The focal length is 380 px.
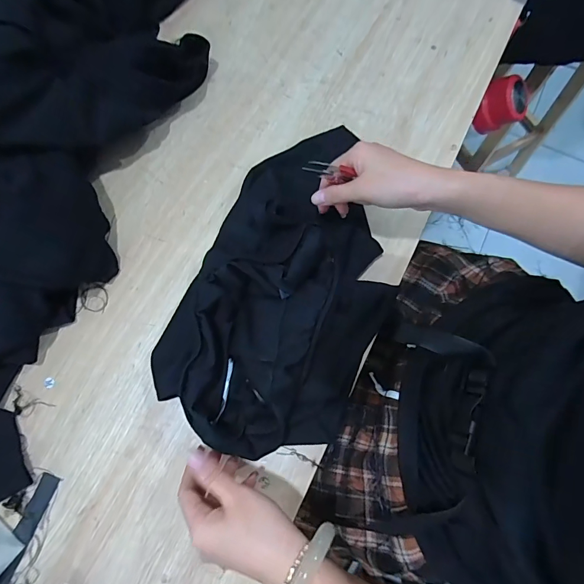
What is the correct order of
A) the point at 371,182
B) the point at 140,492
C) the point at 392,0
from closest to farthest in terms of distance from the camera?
1. the point at 371,182
2. the point at 140,492
3. the point at 392,0

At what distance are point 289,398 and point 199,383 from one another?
0.297 feet

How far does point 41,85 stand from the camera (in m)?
0.391

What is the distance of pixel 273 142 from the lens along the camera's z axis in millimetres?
500

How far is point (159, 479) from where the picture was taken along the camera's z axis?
39.3 centimetres

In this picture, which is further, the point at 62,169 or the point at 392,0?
the point at 392,0

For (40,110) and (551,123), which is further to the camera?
(551,123)

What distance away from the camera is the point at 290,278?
0.404 meters

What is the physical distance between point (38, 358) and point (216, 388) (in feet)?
0.687

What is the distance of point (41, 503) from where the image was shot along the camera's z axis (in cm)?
38.2

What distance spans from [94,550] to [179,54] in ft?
1.834

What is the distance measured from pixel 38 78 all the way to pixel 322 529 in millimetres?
508

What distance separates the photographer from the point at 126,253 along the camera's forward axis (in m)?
0.457

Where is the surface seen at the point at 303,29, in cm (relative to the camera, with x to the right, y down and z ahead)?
(1.7, -38.4, 54.8)

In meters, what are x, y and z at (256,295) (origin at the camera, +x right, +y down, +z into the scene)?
(-0.038, 0.004, 0.403)

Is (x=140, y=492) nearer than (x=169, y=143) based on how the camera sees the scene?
Yes

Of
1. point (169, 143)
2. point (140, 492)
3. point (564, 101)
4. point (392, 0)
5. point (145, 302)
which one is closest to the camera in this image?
point (140, 492)

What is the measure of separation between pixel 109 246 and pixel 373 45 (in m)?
0.459

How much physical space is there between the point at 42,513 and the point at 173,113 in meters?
0.491

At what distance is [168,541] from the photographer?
381mm

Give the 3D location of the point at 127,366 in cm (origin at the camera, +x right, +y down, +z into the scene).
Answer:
(-18.4, 8.4, 42.4)

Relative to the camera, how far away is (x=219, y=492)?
31.4 centimetres

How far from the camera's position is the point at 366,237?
17.03 inches
